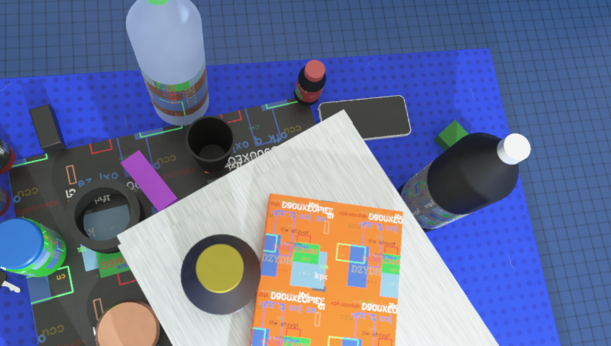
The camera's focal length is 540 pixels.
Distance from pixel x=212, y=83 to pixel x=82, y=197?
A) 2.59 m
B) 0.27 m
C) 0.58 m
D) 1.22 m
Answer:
B)
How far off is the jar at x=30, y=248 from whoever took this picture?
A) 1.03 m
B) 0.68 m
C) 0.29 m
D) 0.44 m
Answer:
B)
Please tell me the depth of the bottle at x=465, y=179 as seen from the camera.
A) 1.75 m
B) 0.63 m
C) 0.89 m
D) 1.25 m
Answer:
B)
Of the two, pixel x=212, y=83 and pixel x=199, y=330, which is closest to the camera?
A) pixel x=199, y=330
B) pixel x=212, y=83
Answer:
A)
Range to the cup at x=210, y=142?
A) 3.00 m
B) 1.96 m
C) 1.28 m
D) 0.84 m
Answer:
D)
